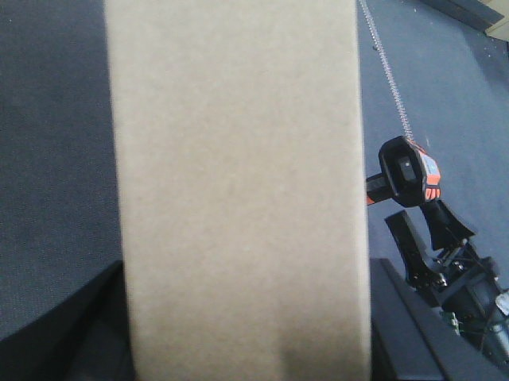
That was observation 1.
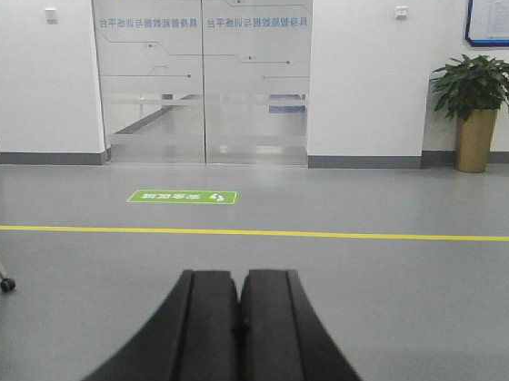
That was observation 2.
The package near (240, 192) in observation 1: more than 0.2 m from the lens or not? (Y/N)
N

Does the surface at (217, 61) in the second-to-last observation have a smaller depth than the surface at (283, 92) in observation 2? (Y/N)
Y

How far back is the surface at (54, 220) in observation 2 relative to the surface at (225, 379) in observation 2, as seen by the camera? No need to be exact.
2.55 m

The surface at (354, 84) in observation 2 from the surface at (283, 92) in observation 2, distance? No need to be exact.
0.55 m

